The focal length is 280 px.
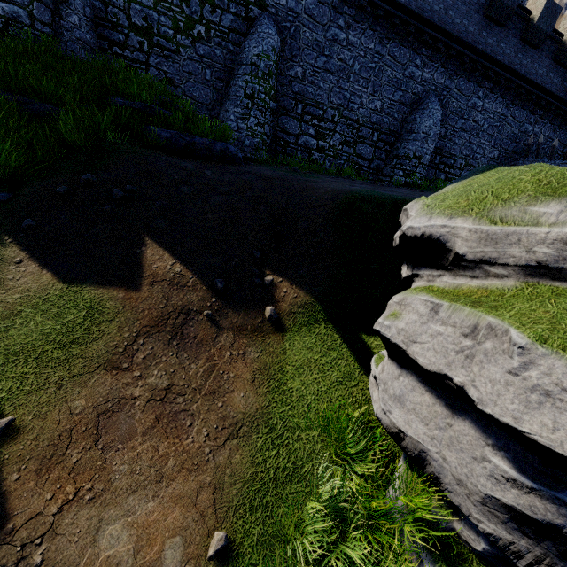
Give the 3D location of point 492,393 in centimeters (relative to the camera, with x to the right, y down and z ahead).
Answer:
(196, 104, 266)

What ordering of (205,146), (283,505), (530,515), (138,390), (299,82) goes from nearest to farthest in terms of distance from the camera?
1. (530,515)
2. (283,505)
3. (138,390)
4. (205,146)
5. (299,82)

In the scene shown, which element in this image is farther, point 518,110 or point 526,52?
point 518,110

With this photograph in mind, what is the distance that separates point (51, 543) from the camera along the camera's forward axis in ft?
10.2

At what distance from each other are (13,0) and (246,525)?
1628 cm

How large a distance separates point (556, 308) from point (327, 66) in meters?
16.8

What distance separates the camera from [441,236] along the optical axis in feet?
12.2

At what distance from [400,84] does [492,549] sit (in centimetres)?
1985

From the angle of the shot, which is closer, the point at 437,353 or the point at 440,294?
the point at 437,353

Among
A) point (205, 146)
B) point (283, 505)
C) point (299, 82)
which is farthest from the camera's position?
point (299, 82)

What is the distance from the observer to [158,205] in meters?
7.32

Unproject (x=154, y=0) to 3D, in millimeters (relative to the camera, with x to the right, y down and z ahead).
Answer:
(-5563, -12215, 12234)

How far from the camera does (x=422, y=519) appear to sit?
3.77 metres

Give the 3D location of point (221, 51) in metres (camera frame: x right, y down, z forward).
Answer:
(-2.99, -11.08, 13.55)

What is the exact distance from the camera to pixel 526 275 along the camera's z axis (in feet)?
10.5

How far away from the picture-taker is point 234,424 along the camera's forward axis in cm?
477

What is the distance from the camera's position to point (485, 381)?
274 cm

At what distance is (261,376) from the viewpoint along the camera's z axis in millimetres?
5629

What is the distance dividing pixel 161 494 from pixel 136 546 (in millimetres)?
524

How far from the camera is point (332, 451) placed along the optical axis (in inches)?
192

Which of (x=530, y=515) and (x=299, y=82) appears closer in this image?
(x=530, y=515)

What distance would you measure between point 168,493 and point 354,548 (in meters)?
2.64

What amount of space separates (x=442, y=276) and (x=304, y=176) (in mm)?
8084
